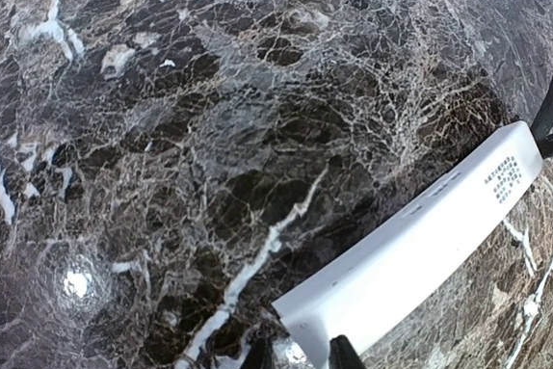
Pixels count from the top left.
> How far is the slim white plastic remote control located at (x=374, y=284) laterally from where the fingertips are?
I'd say 2.4 cm right.
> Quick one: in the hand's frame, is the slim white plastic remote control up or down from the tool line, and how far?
I'd say 1.0 cm up.
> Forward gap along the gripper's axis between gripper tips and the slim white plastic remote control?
Estimated 1.9 cm.
